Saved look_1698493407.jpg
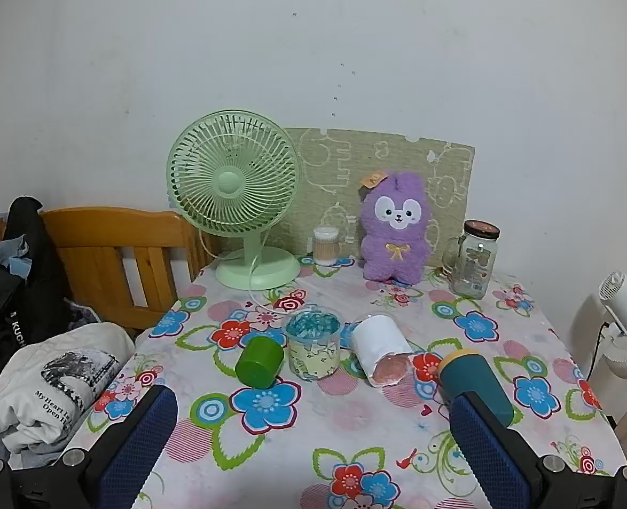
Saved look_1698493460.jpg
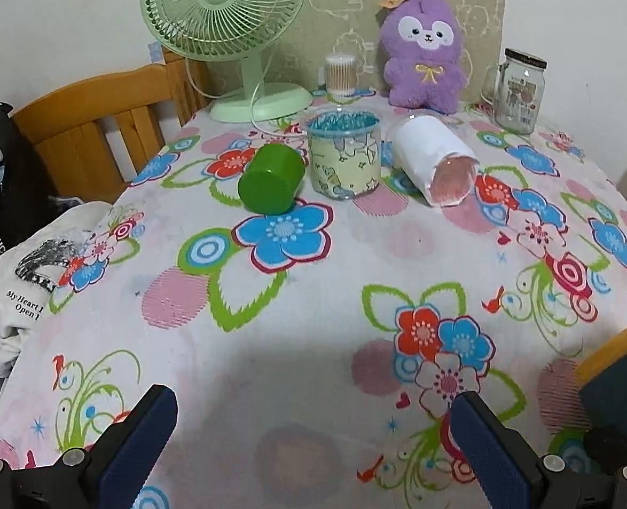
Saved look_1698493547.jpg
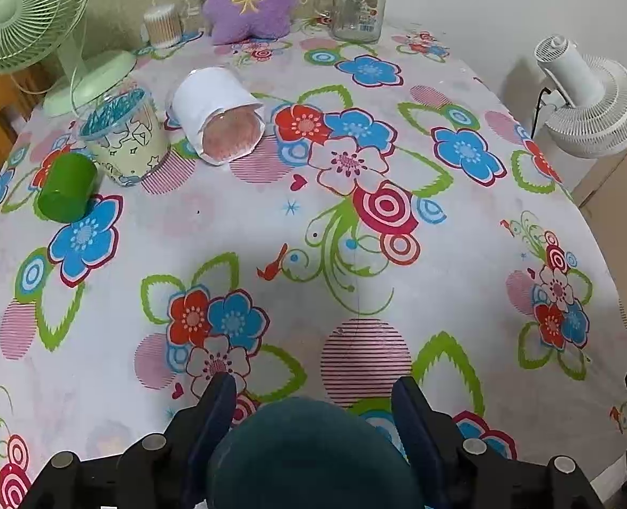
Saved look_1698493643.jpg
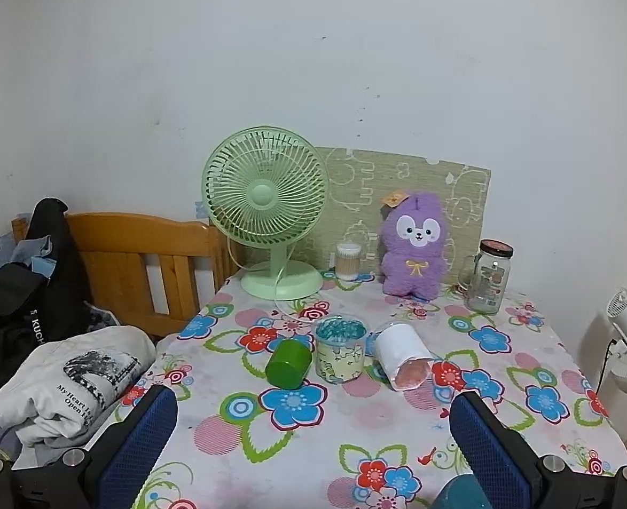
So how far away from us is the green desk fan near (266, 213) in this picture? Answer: 21.5 in
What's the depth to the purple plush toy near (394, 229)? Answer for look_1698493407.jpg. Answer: 24.4 in
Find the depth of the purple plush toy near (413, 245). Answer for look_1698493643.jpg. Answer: 25.5 in
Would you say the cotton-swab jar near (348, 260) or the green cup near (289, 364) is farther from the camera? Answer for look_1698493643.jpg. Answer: the cotton-swab jar
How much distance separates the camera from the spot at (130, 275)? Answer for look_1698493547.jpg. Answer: 8.8 in
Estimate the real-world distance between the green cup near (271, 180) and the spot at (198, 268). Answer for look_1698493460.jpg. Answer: 3.7 in
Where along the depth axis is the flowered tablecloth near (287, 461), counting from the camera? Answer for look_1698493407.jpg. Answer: 11.4 in
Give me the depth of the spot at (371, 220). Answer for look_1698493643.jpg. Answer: 29.3 in
